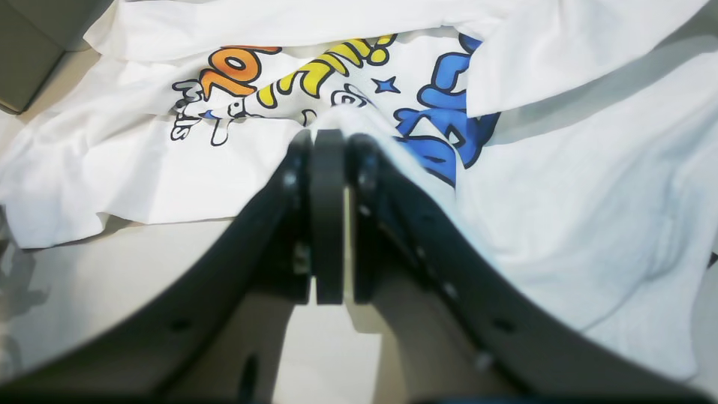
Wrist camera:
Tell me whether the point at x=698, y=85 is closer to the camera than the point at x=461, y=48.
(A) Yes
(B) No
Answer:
(A)
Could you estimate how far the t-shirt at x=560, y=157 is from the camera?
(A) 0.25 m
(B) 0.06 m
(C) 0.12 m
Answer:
(A)
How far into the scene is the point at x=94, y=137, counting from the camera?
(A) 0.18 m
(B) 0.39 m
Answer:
(B)
